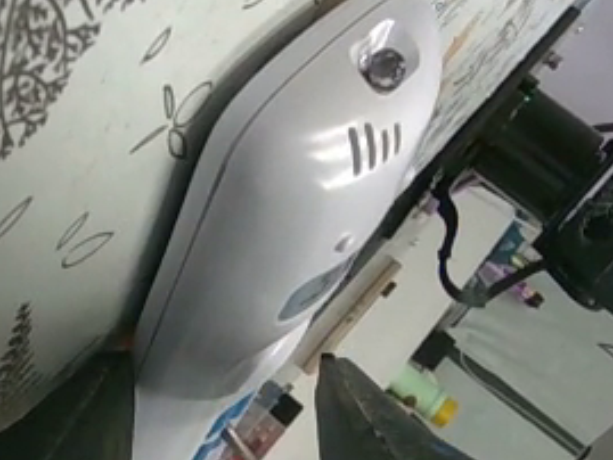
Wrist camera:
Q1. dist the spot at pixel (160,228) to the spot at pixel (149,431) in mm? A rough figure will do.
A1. roughly 51 mm

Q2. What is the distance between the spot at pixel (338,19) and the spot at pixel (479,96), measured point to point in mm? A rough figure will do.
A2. roughly 335 mm

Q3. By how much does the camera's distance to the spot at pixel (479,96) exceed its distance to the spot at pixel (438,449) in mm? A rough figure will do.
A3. roughly 344 mm

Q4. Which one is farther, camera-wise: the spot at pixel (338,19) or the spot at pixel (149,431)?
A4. the spot at pixel (149,431)

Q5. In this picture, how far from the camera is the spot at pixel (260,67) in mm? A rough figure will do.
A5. roughly 116 mm

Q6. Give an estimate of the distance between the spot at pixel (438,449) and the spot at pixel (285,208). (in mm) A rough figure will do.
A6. roughly 39 mm

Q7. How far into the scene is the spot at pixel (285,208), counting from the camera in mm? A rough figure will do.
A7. roughly 121 mm

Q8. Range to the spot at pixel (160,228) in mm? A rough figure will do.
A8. roughly 126 mm

